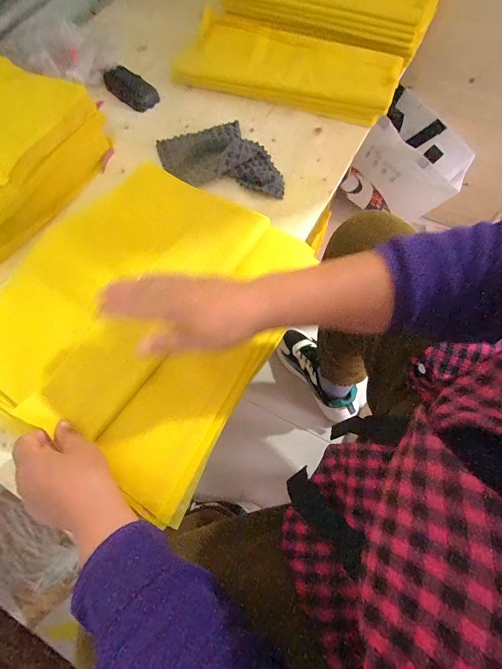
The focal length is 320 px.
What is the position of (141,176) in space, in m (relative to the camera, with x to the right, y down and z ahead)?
(-0.166, -0.241, 0.493)

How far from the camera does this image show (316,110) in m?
0.550

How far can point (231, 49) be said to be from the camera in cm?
57.5

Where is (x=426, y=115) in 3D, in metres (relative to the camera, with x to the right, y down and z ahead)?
(0.405, -0.508, 0.751)

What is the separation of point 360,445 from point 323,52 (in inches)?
25.75

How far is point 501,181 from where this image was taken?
0.831 m

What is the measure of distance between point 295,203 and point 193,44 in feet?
1.224

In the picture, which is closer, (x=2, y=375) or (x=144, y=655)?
(x=144, y=655)

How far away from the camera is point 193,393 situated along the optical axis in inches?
14.07

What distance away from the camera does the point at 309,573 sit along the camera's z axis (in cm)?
30.6

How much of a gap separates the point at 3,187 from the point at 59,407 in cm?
29.8

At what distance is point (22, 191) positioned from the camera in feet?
1.450

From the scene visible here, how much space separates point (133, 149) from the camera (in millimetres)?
544

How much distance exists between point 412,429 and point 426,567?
0.076 metres

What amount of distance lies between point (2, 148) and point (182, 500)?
497 mm

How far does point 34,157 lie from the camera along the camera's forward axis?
440mm

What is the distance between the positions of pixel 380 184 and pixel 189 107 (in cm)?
52.9

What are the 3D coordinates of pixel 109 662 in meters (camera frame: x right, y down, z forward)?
(-0.098, 0.227, 0.225)

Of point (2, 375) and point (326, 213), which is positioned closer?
point (2, 375)

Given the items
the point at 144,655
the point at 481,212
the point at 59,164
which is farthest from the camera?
the point at 481,212

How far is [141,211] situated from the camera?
465 millimetres

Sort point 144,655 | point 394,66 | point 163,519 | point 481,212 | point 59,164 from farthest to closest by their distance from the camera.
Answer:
1. point 481,212
2. point 394,66
3. point 59,164
4. point 163,519
5. point 144,655

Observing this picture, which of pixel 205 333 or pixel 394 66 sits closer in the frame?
pixel 205 333
